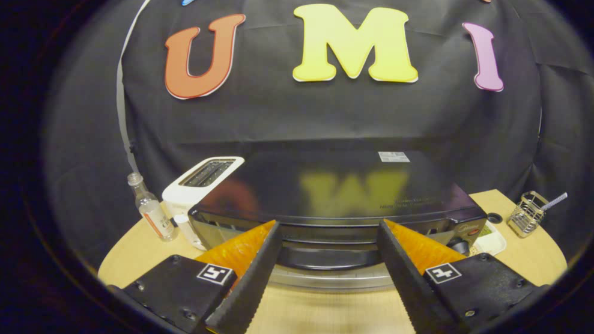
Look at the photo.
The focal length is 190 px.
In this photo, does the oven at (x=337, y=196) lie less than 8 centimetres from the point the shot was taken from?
No.

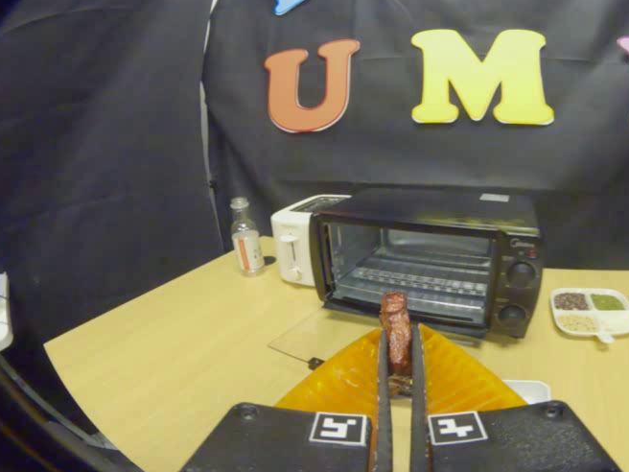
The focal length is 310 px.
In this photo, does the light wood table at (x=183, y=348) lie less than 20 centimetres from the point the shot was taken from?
No.

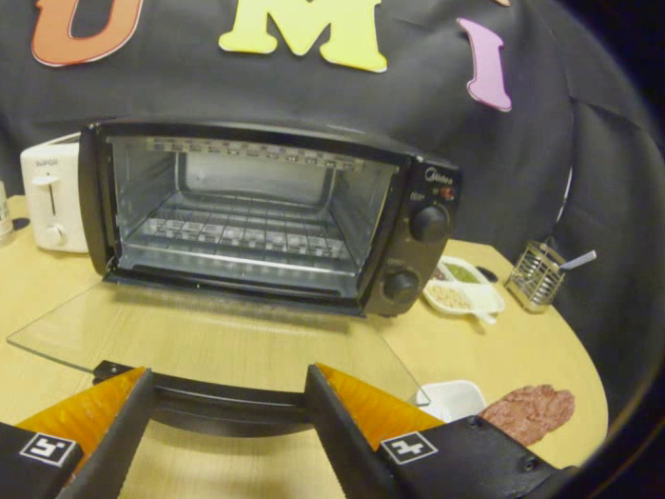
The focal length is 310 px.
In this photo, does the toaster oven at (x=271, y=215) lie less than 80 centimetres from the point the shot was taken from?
Yes.

